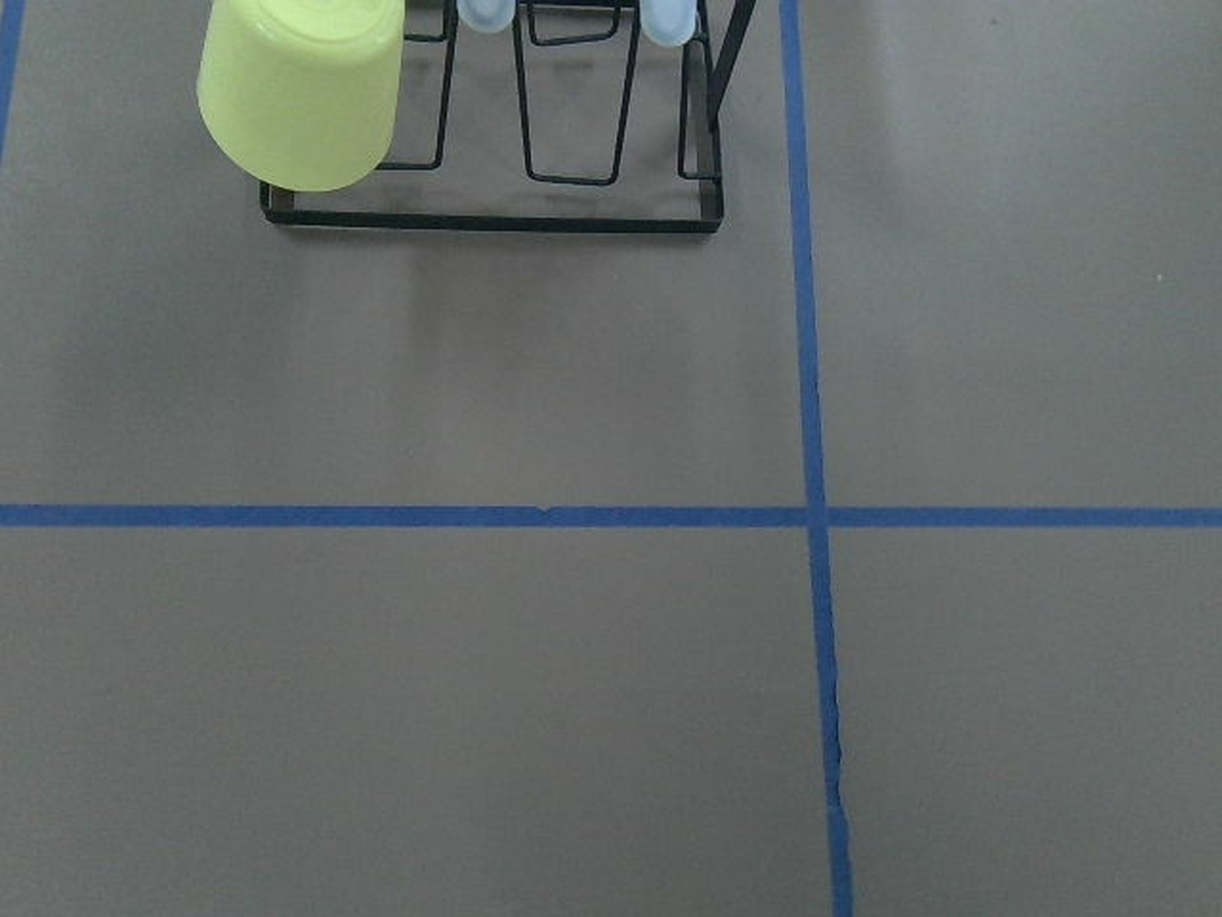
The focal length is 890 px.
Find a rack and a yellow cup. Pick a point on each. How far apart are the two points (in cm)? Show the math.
Rack: at (701, 75), depth ~ 47.5 cm
Yellow cup: at (298, 75), depth ~ 29.1 cm
Offset across the image ~ 17.1 cm
Depth offset = 47.5 - 29.1 = 18.4 cm
Total distance = sqrt(offset across the image**2 + depth offset**2) = sqrt(17.1**2 + 18.4**2) = 25.1 cm
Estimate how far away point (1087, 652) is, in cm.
43.7
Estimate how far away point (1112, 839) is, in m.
0.42
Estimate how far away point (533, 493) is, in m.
0.42
